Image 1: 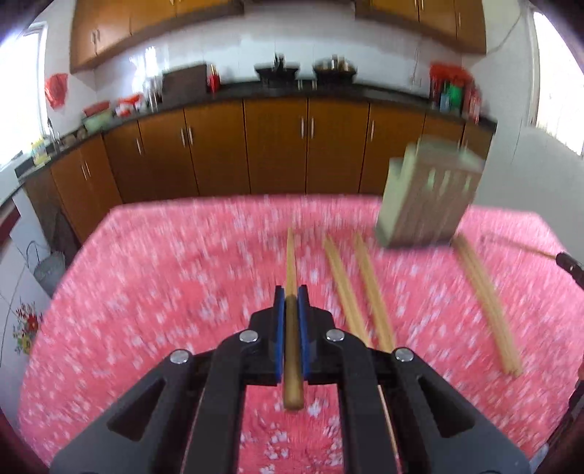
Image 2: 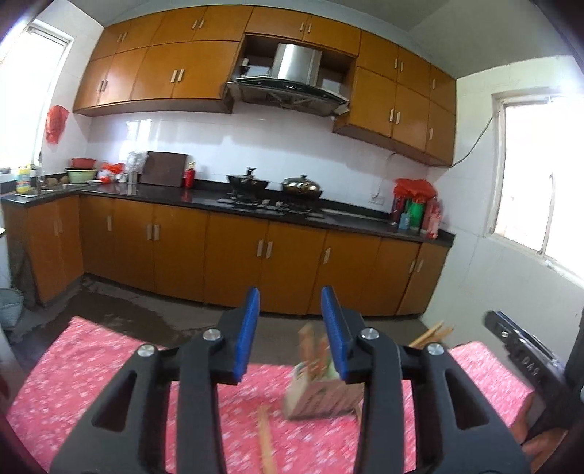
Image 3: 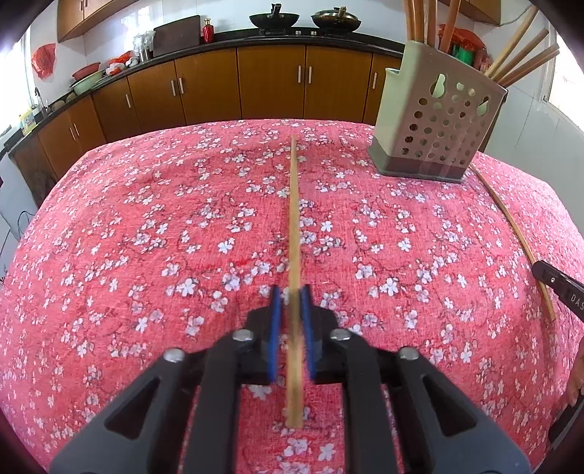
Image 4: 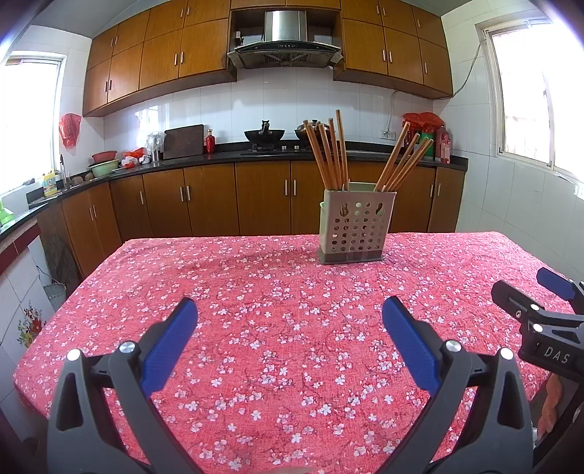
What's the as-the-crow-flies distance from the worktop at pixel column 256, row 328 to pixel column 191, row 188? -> About 56.3 inches apart.
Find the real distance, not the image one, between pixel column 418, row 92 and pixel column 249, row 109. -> They're about 64.3 inches apart.
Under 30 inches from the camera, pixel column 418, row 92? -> No.
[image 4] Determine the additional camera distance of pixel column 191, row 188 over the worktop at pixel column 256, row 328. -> Something like 46.6 inches.
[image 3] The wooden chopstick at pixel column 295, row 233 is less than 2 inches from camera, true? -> No.
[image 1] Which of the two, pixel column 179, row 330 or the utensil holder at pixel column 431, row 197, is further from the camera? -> It's the utensil holder at pixel column 431, row 197.
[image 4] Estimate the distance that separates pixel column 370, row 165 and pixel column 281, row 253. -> Straight line: 50.3 inches.
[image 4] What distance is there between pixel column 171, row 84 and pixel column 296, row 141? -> ~47.7 inches
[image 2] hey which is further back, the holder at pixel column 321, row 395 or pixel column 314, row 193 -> Pixel column 314, row 193 is the farther one.
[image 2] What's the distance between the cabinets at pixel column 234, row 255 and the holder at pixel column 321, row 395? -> 47.0 inches
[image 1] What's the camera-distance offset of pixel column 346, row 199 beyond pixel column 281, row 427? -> by 9.8 inches
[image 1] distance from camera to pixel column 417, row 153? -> About 7.4 inches.
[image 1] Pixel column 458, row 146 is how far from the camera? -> The camera is 47.5 inches from pixel column 458, row 146.
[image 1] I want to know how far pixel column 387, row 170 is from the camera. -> About 54.6 inches.
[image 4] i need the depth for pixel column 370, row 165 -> I'd say 57.0 inches.
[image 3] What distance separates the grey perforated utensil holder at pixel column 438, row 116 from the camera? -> It's about 6.0 inches away.
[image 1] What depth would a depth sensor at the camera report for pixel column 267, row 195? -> Close to 59.4 inches.
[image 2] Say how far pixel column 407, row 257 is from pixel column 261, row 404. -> It's about 61.3 inches.
